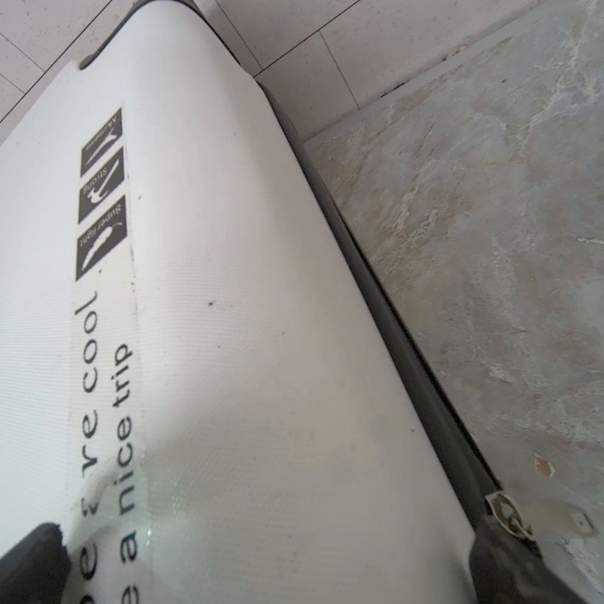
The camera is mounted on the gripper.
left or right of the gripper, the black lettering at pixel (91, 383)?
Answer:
Left.
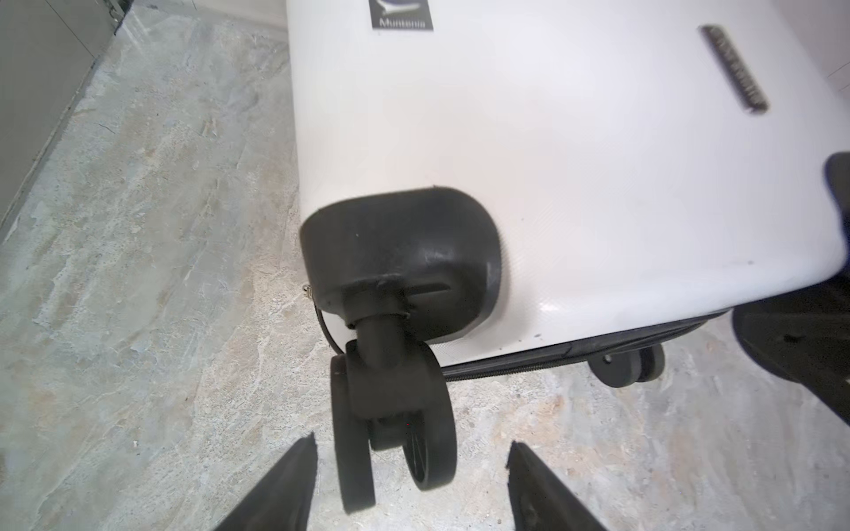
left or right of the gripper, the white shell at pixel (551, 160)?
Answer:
Right.
